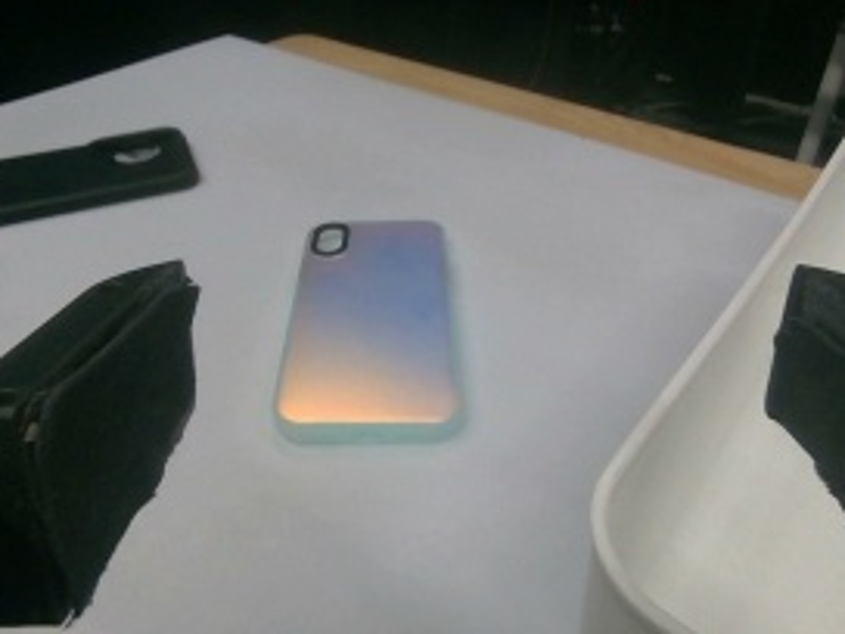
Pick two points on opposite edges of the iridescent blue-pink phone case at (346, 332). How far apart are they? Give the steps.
Real size ≈ 7.3 cm
Endpoints: (287, 332), (455, 332)
Size in the image = 455 − 287 = 168 px
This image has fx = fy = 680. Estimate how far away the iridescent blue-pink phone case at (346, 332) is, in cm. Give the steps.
Depth = focal length × real size / size in the image = 680 × 7.3 / 168 = 29.5 cm
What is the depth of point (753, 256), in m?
0.353
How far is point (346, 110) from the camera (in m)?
0.520
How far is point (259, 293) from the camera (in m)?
0.333
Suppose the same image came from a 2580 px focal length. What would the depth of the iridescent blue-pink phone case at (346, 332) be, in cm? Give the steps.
Depth = focal length × real size / size in the image = 2580 × 7.3 / 168 = 112.1 cm
